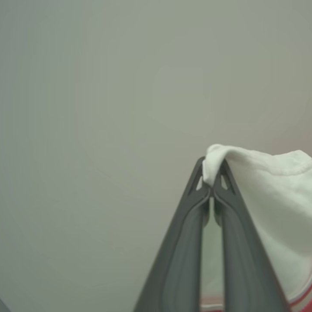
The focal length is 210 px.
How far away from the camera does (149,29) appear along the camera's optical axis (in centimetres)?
31.4

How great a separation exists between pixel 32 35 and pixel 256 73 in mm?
345

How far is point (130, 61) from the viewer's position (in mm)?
325

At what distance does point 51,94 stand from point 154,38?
0.586 ft

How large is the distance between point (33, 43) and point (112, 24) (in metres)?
0.123

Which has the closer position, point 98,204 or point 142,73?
point 142,73

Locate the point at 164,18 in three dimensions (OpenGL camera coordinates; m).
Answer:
(0.013, 0.205, -0.309)

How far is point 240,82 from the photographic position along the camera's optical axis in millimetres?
316

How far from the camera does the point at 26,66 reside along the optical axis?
1.162 ft

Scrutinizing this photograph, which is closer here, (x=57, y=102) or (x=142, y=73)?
(x=142, y=73)

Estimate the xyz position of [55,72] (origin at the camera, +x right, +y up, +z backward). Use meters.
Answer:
(-0.147, 0.126, -0.348)

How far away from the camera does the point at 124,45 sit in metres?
0.322

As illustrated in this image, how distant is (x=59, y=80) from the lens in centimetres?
35.0

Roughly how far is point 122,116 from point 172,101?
8.2cm

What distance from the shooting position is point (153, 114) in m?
0.340

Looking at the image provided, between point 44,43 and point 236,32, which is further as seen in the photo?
point 44,43

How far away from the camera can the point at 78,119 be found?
359 mm
